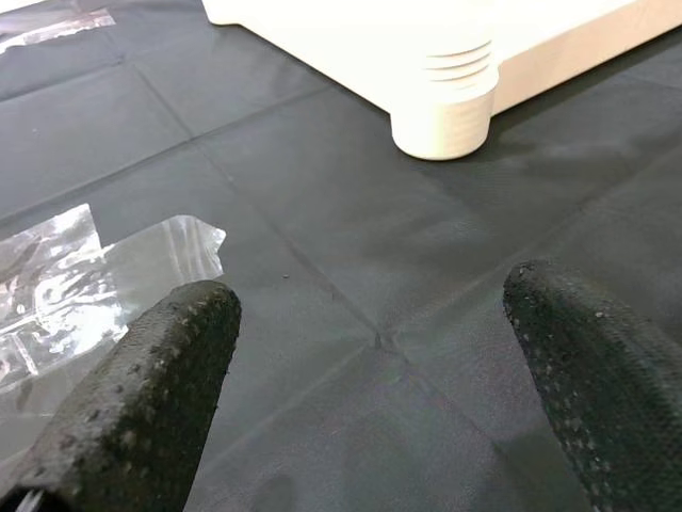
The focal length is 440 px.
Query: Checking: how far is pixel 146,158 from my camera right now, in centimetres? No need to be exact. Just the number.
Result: 28
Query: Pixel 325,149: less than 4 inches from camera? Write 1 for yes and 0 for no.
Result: 0
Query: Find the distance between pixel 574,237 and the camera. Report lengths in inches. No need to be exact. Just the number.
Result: 8
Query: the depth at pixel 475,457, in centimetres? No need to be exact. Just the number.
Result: 13
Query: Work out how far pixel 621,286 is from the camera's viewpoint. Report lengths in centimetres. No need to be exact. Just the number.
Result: 17
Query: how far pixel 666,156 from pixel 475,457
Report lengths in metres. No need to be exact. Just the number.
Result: 0.19
